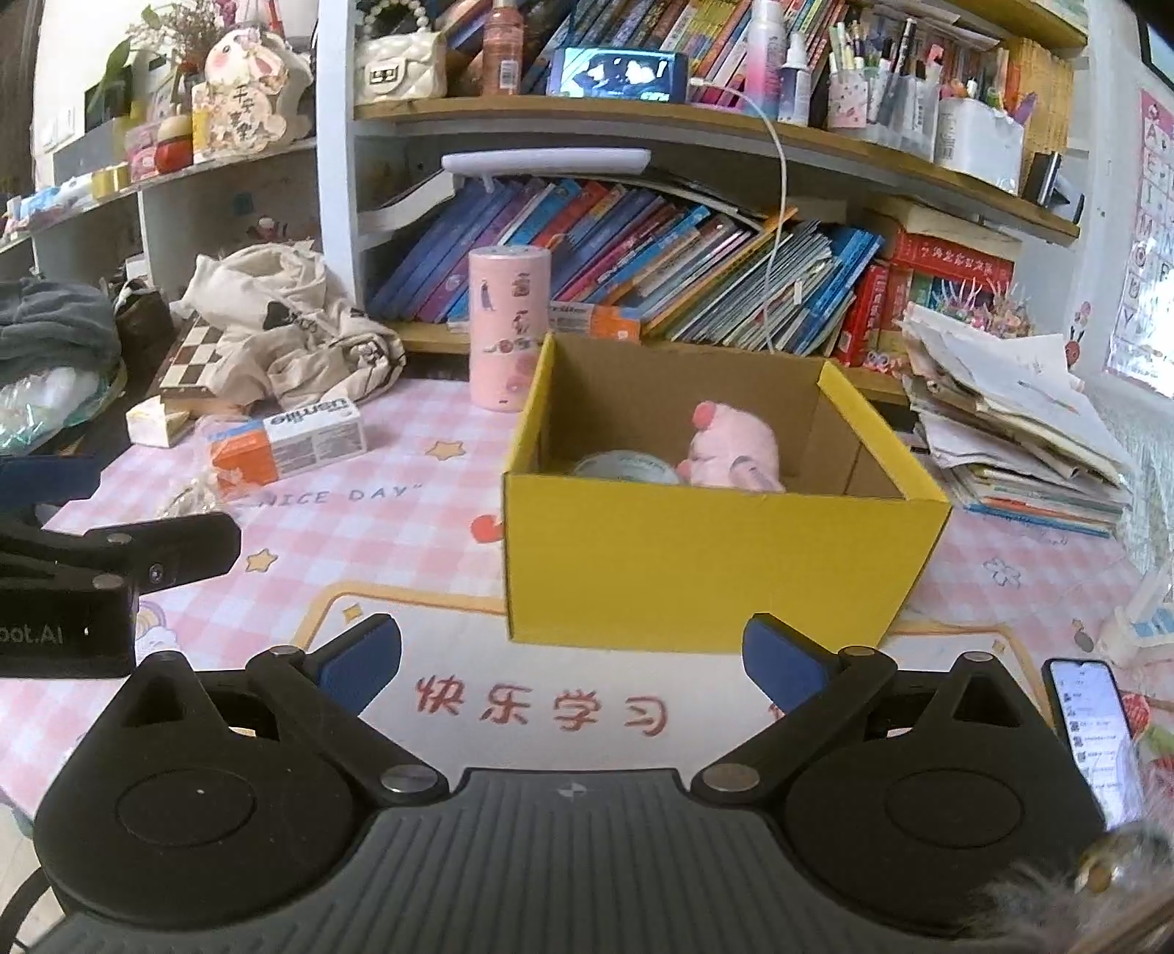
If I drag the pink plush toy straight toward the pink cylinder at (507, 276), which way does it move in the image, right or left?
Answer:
left
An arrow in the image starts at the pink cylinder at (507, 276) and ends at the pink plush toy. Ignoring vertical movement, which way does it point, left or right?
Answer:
right
